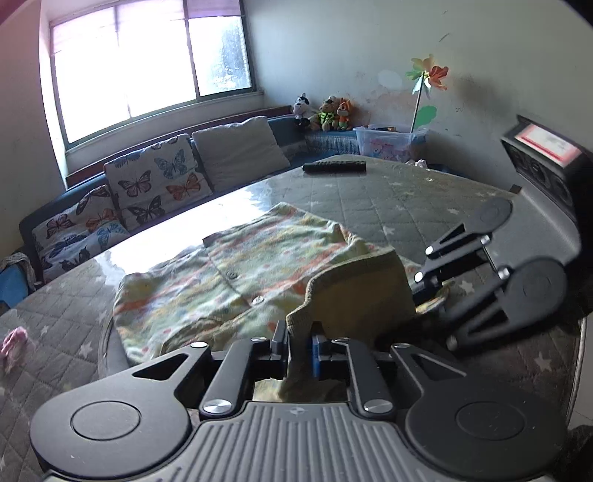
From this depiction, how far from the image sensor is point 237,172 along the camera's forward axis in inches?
70.08

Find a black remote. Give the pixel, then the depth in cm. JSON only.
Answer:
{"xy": [333, 167], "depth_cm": 66.3}

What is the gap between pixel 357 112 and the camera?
1878mm

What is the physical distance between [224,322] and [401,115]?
1879mm

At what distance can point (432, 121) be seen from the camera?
1.445m

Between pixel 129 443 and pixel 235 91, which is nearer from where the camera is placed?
pixel 129 443

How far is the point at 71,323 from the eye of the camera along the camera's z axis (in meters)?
0.289

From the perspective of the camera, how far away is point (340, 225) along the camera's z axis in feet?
1.239

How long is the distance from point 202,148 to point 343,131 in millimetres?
1049

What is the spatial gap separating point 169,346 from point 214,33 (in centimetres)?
317.4

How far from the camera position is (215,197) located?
1652mm

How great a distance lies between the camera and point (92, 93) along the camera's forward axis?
1.623 m

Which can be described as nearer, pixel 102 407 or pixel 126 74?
pixel 102 407

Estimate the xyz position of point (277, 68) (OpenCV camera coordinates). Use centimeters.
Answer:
(-21.8, -190.7, 225.3)

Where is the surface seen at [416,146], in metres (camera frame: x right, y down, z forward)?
(0.708, -0.685, 1.452)

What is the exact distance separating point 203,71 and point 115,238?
2.046m

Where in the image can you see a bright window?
(148, 63)

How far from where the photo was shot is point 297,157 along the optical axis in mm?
2109

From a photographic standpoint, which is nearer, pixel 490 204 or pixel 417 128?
pixel 490 204
